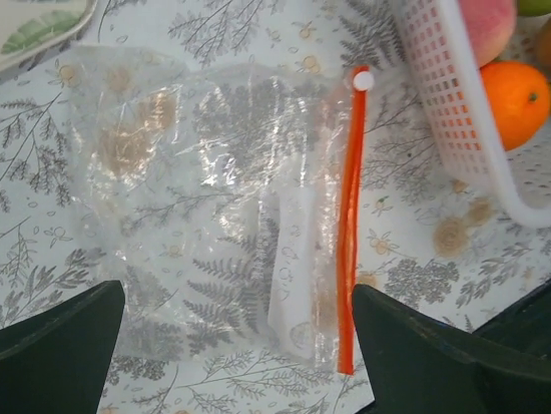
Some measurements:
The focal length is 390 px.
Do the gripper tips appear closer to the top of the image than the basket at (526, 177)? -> No.
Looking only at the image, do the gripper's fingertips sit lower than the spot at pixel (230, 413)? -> No.
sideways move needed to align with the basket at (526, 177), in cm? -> Right: 26.3 centimetres.
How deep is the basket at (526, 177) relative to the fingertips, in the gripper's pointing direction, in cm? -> 19.4 centimetres.
